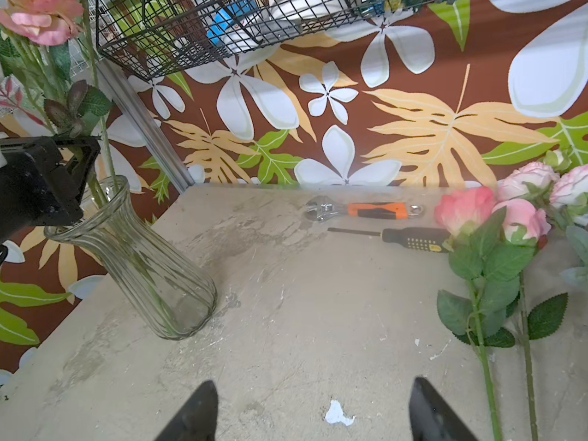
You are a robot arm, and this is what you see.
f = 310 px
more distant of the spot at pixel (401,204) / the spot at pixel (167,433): spot at pixel (401,204)
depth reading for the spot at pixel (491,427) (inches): 10.3
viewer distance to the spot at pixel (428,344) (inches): 12.9
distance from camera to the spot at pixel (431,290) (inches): 14.5
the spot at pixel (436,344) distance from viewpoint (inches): 12.8
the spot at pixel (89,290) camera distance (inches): 27.8
